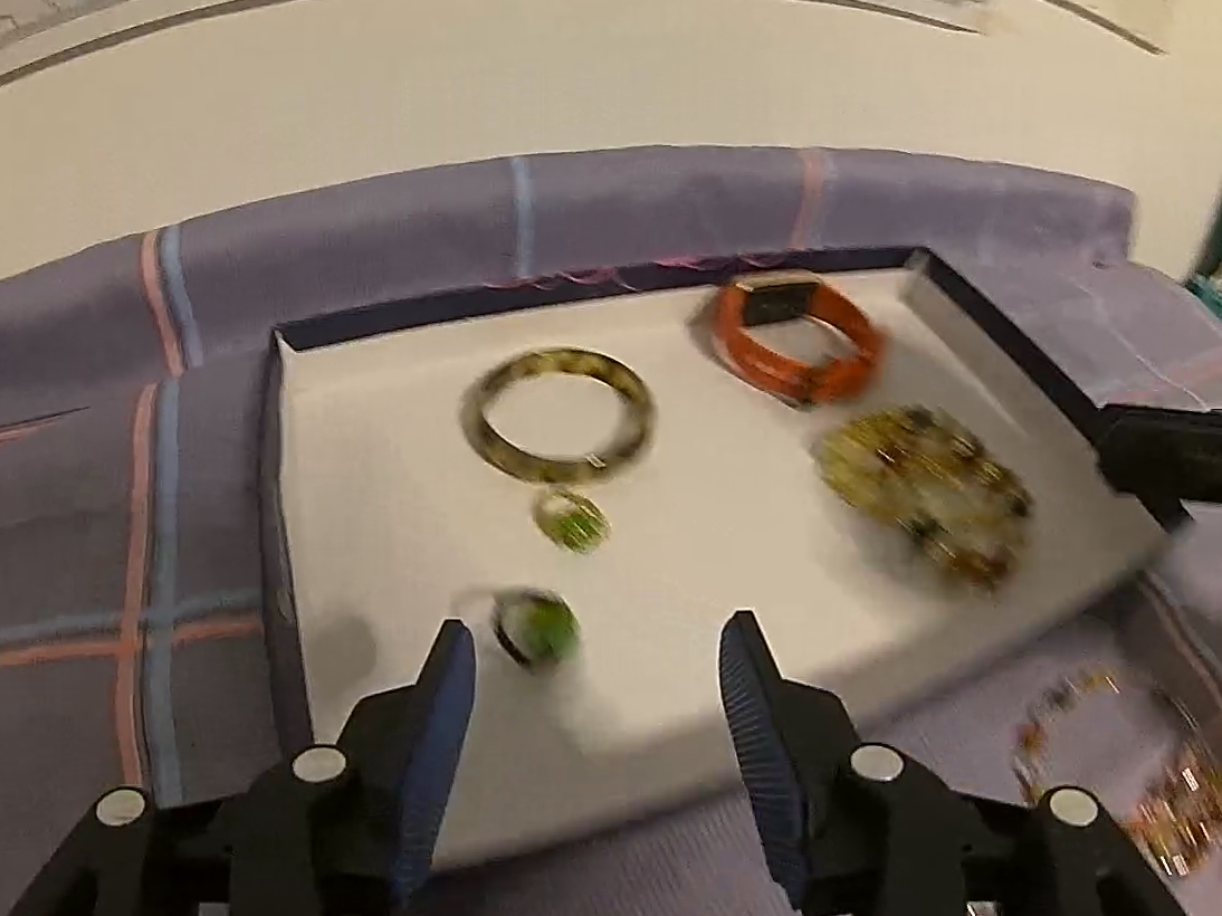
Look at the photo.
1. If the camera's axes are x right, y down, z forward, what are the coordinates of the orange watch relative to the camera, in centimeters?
(8.3, -7.2, 27.8)
